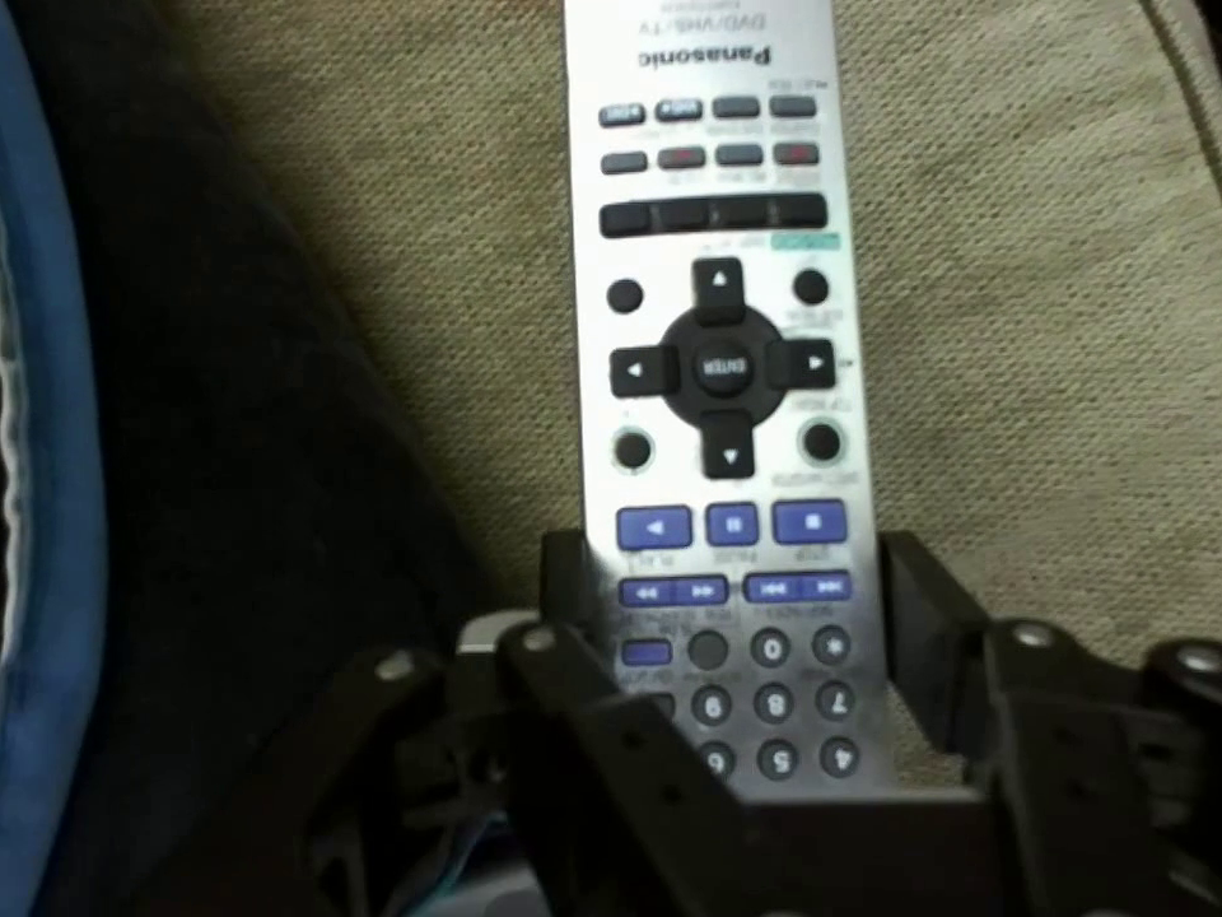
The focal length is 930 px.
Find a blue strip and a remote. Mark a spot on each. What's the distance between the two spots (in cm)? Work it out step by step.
Blue strip: at (56, 625), depth ~ 15.3 cm
Remote: at (724, 434), depth ~ 16.8 cm
Offset in the image plane ~ 11.6 cm
Depth offset = 16.8 - 15.3 = 1.5 cm
Total distance = sqrt(offset in the image plane**2 + depth offset**2) = sqrt(11.6**2 + 1.5**2) = 11.7 cm
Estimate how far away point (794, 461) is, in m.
0.167
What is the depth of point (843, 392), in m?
0.168
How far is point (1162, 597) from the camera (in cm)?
28.1
